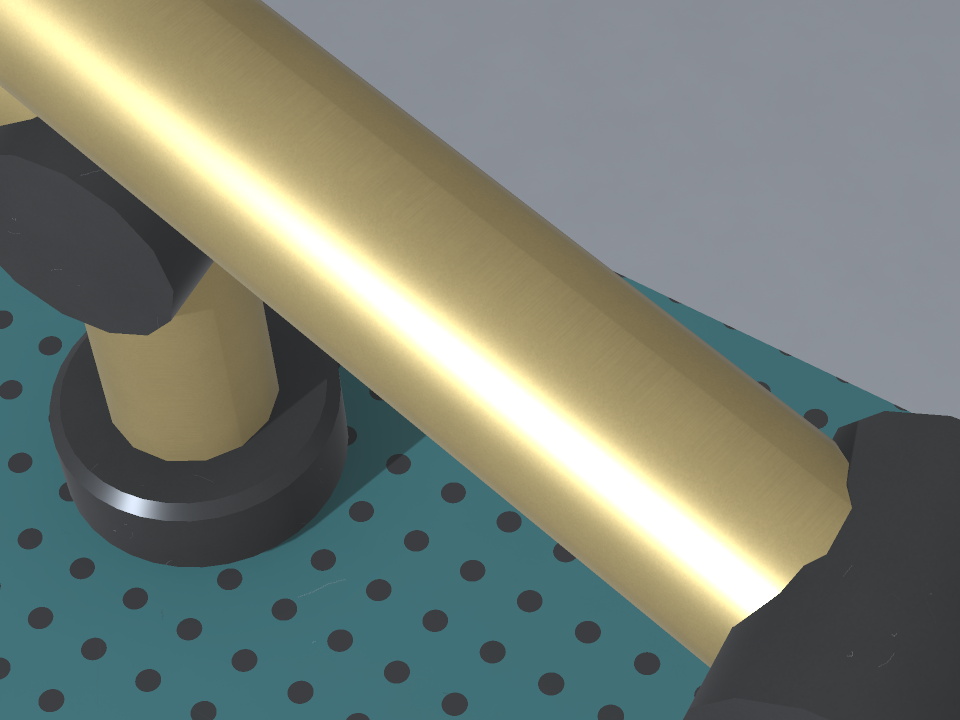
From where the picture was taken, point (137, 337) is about 77.3 cm away.
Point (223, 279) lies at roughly 76.6 cm from the camera.
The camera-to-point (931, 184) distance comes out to 183.1 cm.
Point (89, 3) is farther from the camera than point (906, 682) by 9.2 cm.
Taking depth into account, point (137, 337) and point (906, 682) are 32.3 cm apart.
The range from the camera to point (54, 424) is 83.8 cm.
